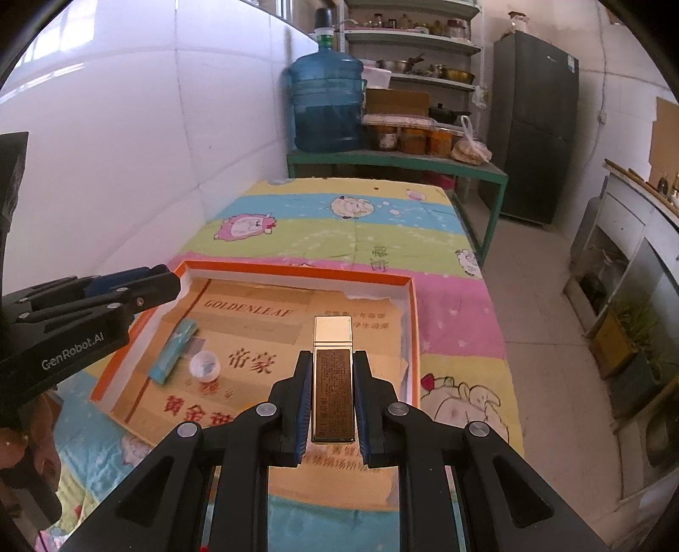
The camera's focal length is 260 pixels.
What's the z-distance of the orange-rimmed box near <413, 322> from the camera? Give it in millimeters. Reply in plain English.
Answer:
Looking through the camera, the orange-rimmed box near <413, 322> is about 240 millimeters away.
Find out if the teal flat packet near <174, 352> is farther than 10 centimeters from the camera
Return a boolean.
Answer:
true
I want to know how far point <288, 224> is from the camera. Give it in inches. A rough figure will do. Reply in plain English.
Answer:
The depth of point <288, 224> is 18 inches.
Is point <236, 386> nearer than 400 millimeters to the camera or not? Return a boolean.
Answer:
true
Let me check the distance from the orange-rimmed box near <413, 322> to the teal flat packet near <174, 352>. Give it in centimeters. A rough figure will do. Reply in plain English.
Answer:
Straight-line distance, the orange-rimmed box near <413, 322> to the teal flat packet near <174, 352>: 24 centimeters.
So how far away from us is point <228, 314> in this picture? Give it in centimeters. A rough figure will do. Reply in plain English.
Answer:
Point <228, 314> sits 29 centimeters from the camera.
